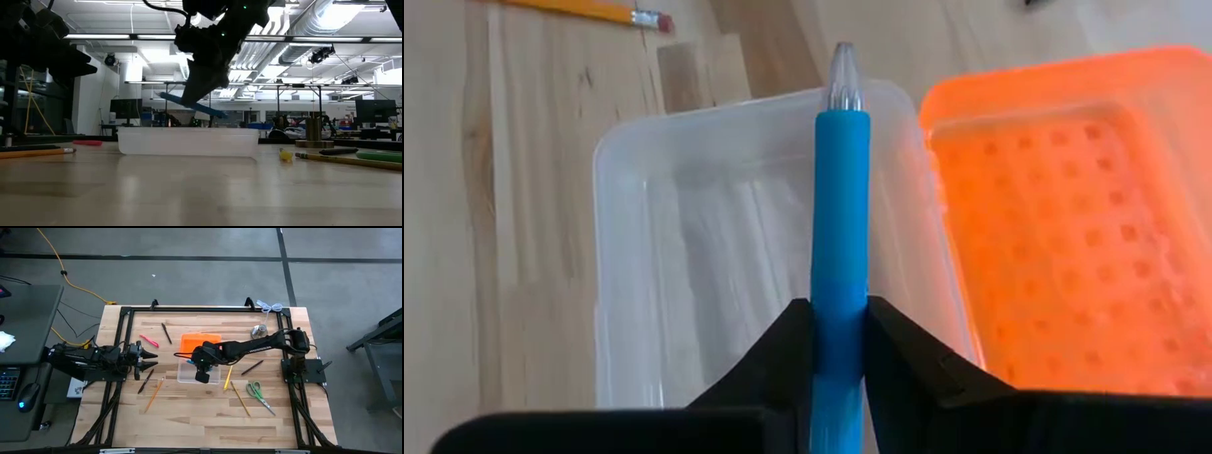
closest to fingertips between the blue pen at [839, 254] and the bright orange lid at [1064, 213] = blue pen
